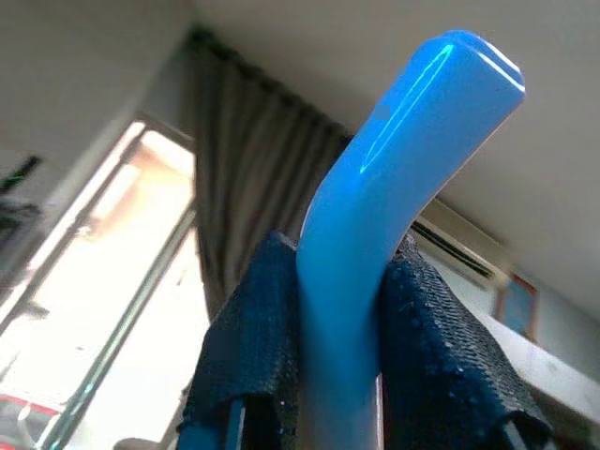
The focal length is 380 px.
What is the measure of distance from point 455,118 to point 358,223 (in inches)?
1.12

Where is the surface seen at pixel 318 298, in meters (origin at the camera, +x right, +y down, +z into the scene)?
(0.004, 0.016, 0.076)

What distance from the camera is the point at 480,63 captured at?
2.86 inches

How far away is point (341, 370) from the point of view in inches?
3.08

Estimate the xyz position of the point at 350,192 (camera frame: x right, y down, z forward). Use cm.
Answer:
(1.0, -0.6, 7.6)

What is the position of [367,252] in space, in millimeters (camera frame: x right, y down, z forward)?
(13, 6, 75)

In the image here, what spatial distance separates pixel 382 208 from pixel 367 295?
0.058 feet

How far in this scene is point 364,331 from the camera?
0.254 feet

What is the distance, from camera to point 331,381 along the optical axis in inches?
3.09

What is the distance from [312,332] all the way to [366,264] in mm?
18

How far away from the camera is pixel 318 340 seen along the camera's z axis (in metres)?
0.077

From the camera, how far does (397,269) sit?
0.077m

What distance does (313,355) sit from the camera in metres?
0.078

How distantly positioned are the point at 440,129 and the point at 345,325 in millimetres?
44

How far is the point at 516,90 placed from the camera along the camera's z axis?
0.078m

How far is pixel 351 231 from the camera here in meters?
0.075

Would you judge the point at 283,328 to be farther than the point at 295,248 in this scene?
No

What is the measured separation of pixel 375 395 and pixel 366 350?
11mm
